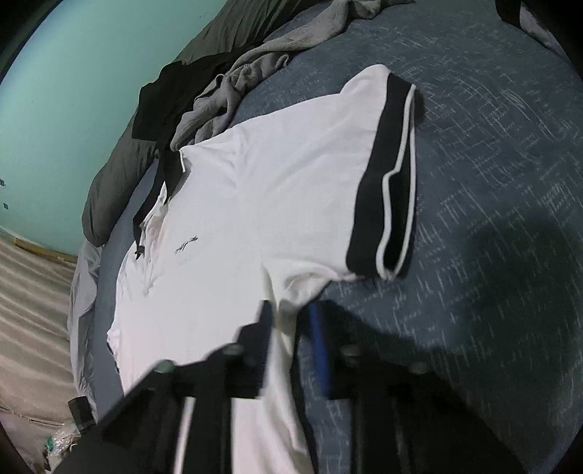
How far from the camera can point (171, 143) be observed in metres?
0.359

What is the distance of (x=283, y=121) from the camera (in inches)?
7.21

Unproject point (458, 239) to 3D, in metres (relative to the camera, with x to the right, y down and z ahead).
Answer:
(0.080, -0.005, 0.085)

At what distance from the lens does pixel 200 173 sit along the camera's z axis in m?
0.263

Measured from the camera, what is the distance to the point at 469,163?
85 mm

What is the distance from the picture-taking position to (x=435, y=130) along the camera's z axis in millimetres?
102

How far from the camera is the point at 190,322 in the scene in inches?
7.75

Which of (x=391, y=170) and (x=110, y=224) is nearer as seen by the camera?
(x=391, y=170)

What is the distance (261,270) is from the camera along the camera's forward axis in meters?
0.154

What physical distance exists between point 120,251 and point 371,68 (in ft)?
2.685

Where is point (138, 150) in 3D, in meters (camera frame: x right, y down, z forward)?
(-0.540, -0.356, 0.606)

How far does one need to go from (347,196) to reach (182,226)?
21.9cm

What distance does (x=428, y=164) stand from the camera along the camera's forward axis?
4.05 inches

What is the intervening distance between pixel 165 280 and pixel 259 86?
33.2 centimetres

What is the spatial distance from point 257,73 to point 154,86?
47.8 centimetres

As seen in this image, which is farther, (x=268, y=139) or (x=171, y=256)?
(x=171, y=256)

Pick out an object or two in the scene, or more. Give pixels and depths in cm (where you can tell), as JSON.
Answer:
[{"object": "shirt", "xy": [254, 204], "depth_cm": 18.0}, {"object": "black-banded sleeve", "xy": [386, 189], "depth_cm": 9.6}, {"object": "teal wall", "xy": [66, 91]}, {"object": "dark pillow", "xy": [116, 174], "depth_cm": 66.4}, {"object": "grey garment", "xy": [247, 81], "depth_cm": 29.4}]

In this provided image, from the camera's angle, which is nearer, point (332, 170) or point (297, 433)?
point (297, 433)
